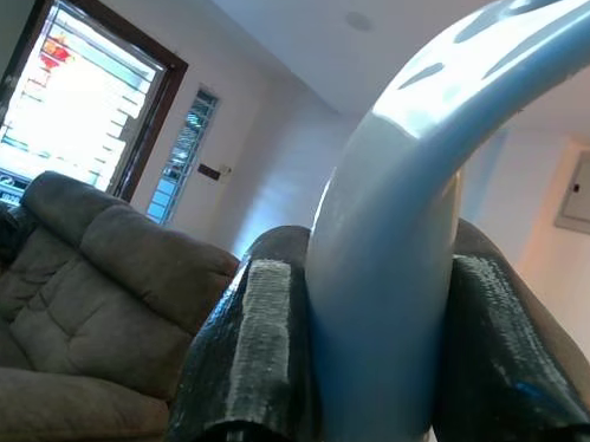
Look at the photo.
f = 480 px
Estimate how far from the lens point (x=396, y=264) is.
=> Around 2.5 inches.
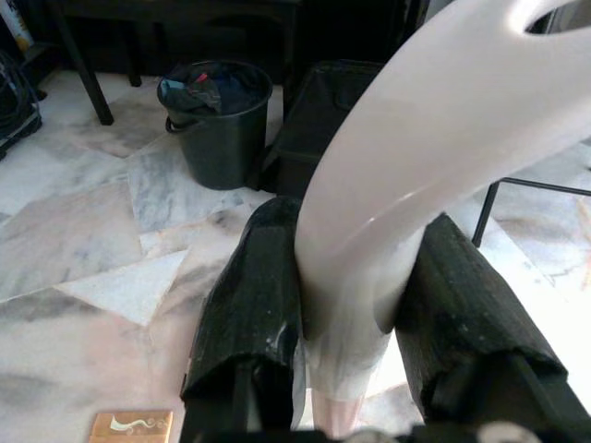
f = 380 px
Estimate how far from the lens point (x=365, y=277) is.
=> Around 2.5 inches.
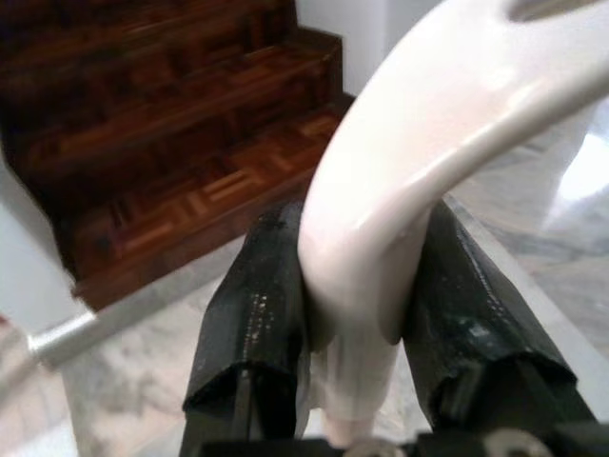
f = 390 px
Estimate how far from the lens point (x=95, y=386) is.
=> Around 34.2 inches.
